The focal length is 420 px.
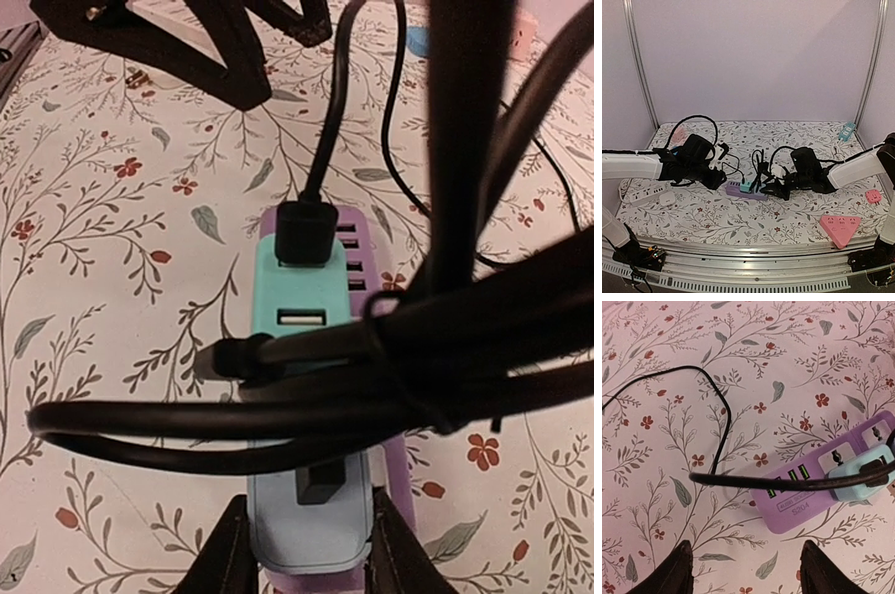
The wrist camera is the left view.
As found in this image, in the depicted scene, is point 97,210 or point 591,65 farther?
point 591,65

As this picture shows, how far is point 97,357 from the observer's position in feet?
0.57

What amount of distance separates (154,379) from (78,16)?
14.3 cm

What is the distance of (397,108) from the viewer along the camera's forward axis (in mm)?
307

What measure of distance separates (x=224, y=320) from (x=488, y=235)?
161mm

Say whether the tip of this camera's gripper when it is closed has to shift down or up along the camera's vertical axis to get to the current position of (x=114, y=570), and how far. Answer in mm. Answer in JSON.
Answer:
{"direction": "down", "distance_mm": 51}

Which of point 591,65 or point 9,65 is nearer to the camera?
point 9,65

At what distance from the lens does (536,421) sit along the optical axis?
170mm

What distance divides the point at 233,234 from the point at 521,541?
0.20 meters

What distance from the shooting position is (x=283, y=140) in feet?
0.89

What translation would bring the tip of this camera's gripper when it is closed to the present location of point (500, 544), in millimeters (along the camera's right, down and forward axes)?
(80, 49, 45)

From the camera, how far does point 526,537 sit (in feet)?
0.46

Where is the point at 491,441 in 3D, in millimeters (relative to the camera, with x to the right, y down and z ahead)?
(85, 63, 164)

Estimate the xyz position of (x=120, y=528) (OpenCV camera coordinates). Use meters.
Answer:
(-0.068, 0.089, 0.136)

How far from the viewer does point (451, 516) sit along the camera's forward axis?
146 mm

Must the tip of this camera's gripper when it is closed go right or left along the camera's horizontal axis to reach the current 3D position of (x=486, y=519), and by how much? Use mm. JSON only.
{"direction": "right", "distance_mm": 74}

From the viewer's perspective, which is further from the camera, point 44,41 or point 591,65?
point 591,65

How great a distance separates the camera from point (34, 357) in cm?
17.2

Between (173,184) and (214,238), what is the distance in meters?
0.05

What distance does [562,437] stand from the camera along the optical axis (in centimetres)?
16.5

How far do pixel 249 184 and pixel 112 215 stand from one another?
8.2 centimetres

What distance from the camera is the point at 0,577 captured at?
0.377ft

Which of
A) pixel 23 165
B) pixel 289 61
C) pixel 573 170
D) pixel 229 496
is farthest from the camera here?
pixel 289 61

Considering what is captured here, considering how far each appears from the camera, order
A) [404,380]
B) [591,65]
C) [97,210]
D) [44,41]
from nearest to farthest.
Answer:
[404,380], [97,210], [44,41], [591,65]

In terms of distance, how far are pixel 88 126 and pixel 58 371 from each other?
0.20 m

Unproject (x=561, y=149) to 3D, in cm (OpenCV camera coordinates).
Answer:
(23.2, -13.0, 30.5)

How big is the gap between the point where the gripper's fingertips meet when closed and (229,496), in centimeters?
6.6
